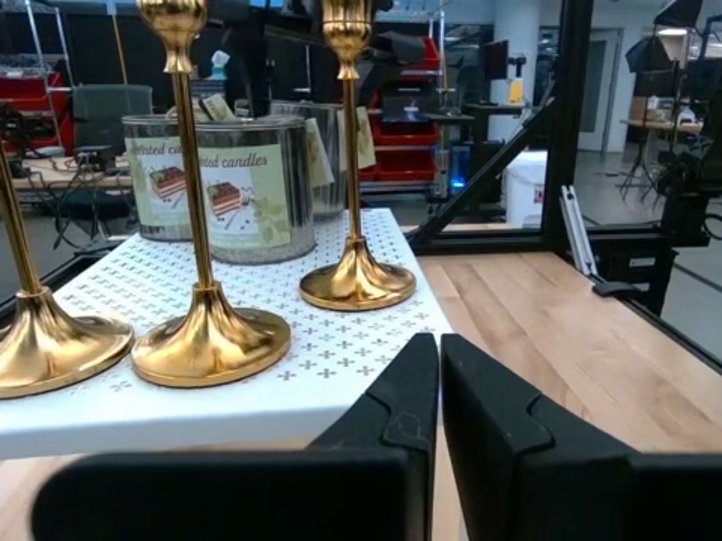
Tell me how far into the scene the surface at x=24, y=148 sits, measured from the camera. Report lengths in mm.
Roughly 2544 mm.
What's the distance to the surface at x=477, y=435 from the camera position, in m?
It's about 0.073 m away.
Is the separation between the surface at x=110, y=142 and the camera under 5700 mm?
Yes.
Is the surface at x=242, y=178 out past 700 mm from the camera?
No.
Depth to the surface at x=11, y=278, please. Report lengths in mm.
It's about 3115 mm away.
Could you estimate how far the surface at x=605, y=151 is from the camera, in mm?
Its depth is about 4708 mm.
